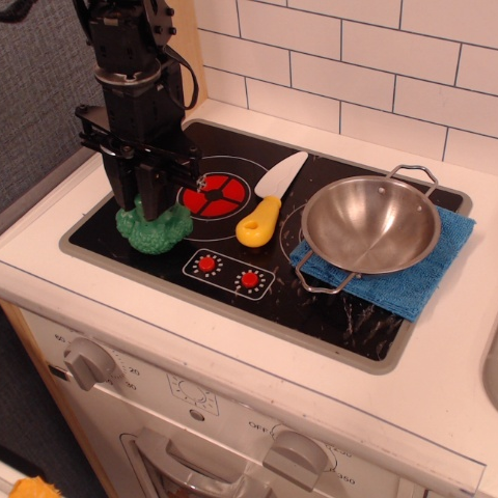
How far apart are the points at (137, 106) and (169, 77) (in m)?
0.032
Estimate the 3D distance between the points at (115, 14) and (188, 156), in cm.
9.0
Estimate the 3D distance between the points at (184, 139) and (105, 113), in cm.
6.4
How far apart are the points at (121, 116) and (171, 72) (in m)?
0.042
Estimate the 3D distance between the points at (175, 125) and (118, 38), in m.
0.073
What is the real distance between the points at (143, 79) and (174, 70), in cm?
3.4
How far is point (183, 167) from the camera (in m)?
0.415
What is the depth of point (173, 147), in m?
0.400
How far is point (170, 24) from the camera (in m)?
0.389
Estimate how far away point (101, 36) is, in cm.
36.2
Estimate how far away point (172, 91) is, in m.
0.410
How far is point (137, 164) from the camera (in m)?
0.426
